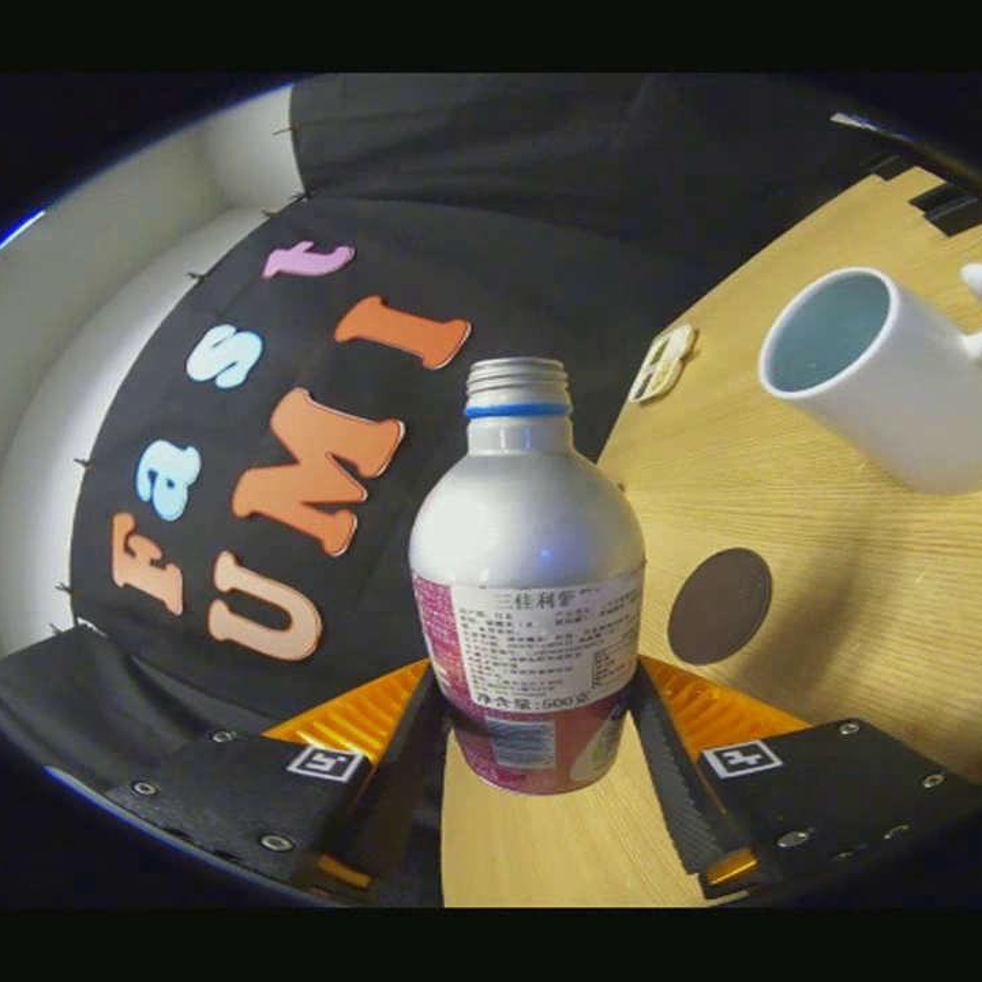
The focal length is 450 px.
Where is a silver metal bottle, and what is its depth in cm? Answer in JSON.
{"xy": [525, 550], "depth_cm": 9.9}
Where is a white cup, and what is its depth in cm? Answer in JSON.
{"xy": [870, 363], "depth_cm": 8.9}
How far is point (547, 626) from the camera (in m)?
0.102
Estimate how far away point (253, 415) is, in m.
0.693
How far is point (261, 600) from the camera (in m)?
0.715
